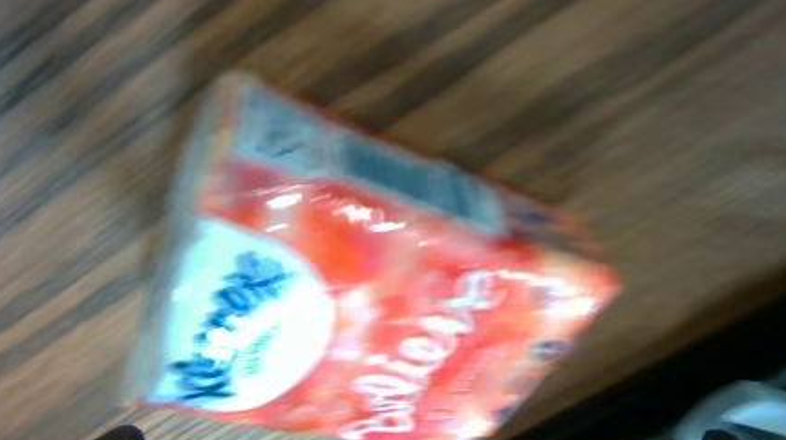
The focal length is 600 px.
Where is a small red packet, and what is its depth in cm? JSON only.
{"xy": [377, 296], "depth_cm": 9.1}
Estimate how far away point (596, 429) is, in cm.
16.4
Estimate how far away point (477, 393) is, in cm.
10.7
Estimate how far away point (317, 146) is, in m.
0.088
